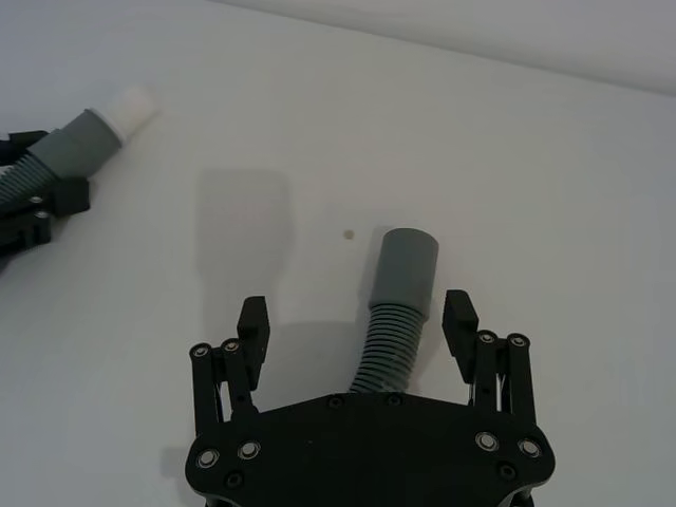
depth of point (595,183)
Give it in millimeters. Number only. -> 245
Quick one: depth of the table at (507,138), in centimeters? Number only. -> 25.3
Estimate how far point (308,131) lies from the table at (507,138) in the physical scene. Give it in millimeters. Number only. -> 121
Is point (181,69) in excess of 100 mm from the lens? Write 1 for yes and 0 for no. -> 1
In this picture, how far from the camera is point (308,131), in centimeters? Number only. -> 24.7
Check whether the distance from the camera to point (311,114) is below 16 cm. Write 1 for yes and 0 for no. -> 0
